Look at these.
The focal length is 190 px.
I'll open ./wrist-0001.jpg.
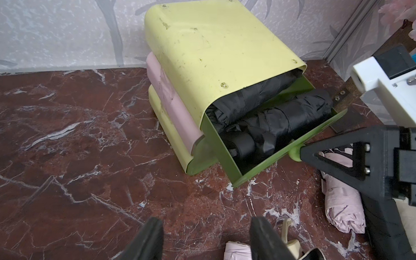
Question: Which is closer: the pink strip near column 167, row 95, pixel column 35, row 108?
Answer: Pretty sure it's the pink strip near column 167, row 95.

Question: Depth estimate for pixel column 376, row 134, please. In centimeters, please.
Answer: The depth is 18.9 cm.

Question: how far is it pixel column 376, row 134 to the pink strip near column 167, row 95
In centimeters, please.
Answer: Roughly 27.4 cm in a straight line.

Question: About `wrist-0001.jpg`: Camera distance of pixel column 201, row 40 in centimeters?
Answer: Around 26.3 cm.

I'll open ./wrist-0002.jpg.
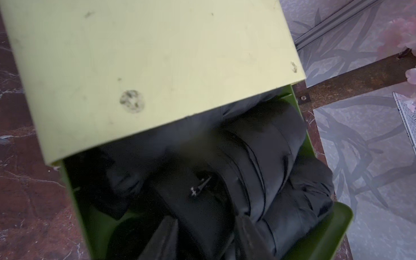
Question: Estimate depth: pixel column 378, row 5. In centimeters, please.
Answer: Around 53.0 cm.

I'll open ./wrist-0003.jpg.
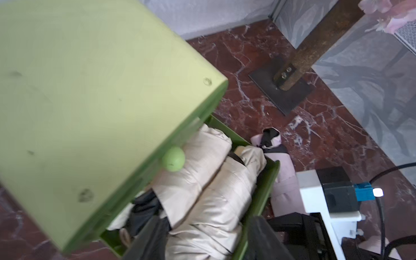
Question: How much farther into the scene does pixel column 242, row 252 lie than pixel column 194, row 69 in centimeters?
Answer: 3.2 cm farther.

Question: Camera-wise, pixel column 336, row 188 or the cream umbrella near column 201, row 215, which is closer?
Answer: The closer one is pixel column 336, row 188.

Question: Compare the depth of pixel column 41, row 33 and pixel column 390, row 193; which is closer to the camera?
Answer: Pretty sure it's pixel column 41, row 33.

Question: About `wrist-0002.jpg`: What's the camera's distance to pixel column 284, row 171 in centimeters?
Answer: Maybe 14.2 cm.

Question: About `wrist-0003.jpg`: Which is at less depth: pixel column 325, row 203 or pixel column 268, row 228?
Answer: Should be pixel column 268, row 228.

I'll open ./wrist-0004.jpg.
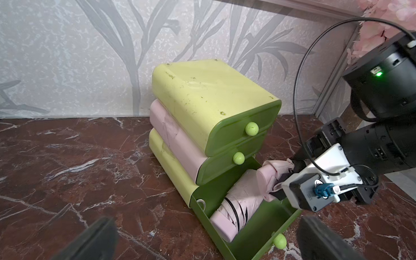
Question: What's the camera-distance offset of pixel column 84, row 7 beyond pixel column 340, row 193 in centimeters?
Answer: 19.8 cm behind.

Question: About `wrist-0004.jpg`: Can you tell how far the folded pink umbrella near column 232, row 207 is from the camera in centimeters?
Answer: Looks like 38.5 cm.

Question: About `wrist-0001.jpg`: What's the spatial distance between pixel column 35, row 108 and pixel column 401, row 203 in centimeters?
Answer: My estimate is 79.7 cm.

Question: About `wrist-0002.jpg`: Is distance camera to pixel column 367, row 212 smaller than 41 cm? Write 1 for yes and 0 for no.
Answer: 0

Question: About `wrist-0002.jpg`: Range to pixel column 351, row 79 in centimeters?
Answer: 38.8 cm or so.

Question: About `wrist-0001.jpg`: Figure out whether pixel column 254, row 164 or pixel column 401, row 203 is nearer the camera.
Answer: Pixel column 254, row 164 is closer to the camera.

